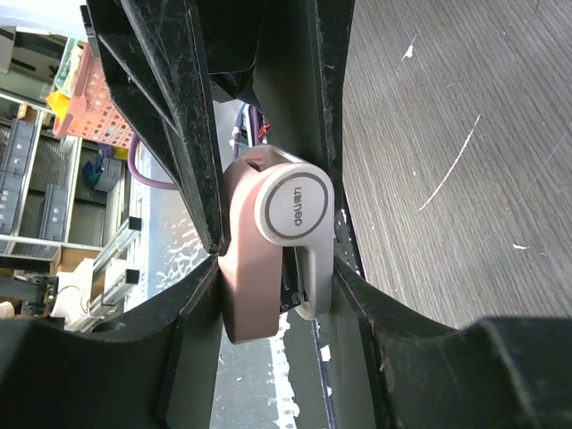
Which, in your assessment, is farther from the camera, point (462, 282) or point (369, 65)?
point (369, 65)

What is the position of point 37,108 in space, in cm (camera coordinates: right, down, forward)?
(-258.1, -116.7, 368.5)

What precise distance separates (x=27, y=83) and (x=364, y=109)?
15.347 ft

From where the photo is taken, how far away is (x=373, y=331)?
0.074 m

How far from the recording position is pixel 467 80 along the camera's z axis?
259mm

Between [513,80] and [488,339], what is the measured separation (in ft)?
0.854

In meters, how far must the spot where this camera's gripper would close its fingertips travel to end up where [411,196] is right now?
0.169

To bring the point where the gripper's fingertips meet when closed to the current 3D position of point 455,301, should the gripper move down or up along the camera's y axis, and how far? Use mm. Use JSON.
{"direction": "down", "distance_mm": 38}

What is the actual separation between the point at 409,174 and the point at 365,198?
4.4 centimetres

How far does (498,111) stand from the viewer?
9.38 inches

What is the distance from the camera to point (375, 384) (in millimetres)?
71

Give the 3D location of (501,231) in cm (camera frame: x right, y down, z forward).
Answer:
(14.1, 0.9, 22.3)

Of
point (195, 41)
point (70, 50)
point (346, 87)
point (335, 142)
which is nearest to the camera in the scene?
point (195, 41)

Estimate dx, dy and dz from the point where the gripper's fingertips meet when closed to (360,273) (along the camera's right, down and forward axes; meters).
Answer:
(0.070, 0.029, 0.151)

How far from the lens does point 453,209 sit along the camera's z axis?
24.9 centimetres

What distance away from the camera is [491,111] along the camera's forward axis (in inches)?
9.52

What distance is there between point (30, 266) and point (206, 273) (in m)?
4.027

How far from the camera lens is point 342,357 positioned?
0.354 feet

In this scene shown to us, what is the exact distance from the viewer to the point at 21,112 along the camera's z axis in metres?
3.588

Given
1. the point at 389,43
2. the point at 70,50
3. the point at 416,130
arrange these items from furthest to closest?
the point at 70,50
the point at 389,43
the point at 416,130

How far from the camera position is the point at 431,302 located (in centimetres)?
24.9

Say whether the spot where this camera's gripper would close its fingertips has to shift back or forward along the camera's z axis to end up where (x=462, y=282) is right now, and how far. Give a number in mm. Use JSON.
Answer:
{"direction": "forward", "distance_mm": 86}

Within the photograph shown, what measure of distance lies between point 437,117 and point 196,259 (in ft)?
1.250

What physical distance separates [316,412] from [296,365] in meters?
0.044

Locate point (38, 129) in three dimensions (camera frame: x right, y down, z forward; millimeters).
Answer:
(-2526, -932, 3620)

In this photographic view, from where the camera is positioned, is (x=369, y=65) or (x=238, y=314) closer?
(x=238, y=314)

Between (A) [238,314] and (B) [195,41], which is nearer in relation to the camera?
(B) [195,41]
